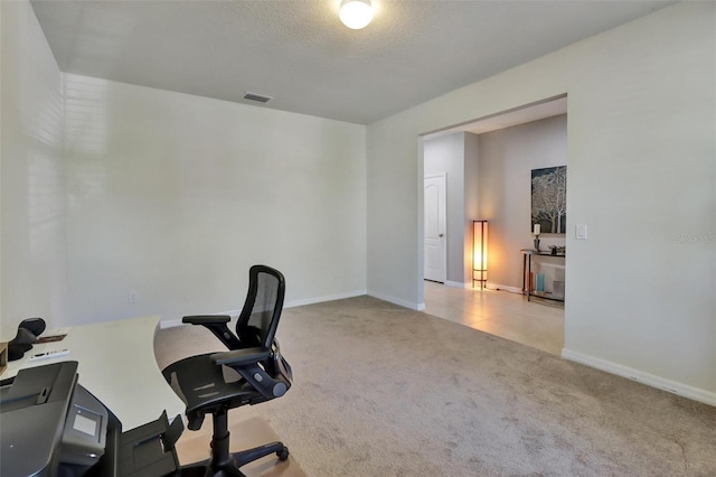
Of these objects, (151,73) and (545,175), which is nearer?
(151,73)

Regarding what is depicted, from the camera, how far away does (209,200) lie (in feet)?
13.7

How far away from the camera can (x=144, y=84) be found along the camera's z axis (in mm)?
3682

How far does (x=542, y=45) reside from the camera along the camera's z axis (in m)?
2.88

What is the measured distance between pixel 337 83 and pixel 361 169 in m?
1.86

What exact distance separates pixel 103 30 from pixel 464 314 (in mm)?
4577

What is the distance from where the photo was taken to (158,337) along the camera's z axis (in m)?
3.61

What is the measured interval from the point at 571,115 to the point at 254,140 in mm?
3504

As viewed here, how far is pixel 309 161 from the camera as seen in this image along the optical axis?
16.2 ft

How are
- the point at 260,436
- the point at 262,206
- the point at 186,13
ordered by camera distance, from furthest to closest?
the point at 262,206, the point at 186,13, the point at 260,436

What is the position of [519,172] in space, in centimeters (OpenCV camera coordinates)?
(265, -107, 565)

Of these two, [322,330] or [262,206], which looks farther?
[262,206]

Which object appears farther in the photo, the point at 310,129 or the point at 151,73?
the point at 310,129

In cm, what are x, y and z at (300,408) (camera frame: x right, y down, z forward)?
(-38, 113, 229)

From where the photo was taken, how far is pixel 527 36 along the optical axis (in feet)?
8.98

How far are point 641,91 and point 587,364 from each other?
2.16 metres

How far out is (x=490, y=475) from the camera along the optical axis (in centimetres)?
168

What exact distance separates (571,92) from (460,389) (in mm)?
2591

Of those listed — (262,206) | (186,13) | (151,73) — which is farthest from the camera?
(262,206)

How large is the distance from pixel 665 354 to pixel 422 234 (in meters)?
2.66

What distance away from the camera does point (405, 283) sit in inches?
189

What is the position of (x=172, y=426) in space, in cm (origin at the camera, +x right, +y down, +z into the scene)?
(-53, 54, 99)

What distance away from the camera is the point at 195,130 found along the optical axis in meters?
4.06
